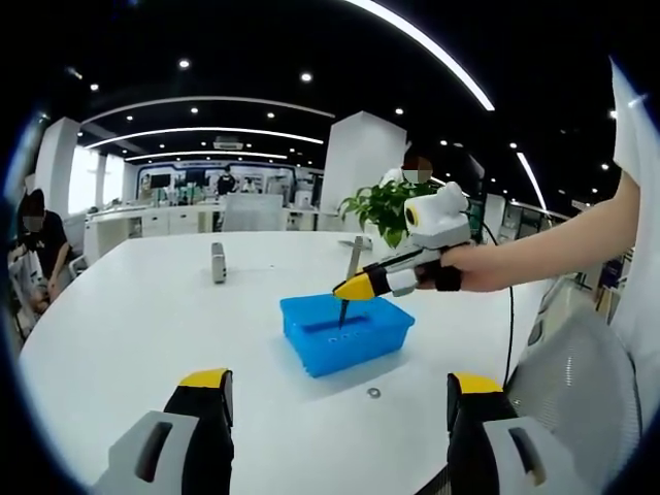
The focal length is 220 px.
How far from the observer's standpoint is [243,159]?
417.5 centimetres

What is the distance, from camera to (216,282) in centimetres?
44.6

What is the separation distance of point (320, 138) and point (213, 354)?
15.720 feet

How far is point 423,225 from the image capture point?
241mm

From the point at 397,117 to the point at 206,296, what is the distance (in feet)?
11.935

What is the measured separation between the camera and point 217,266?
0.428m

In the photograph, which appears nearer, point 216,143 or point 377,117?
point 377,117

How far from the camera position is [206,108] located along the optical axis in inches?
99.13

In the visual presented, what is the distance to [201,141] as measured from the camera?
3637mm

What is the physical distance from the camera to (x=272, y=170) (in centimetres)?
447.9

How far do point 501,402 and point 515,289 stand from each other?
928 mm

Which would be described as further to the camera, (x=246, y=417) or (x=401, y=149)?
(x=401, y=149)

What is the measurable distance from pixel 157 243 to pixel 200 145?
15.707ft

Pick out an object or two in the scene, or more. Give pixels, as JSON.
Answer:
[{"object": "blue container", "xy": [345, 334]}, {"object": "tabletop", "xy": [156, 321]}]

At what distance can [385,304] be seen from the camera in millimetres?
358

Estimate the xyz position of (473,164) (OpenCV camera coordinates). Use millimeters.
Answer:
(1367, -1073, 1791)

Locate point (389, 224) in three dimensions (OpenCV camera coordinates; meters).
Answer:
(0.165, -0.152, 0.751)

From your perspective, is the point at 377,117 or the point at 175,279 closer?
the point at 175,279
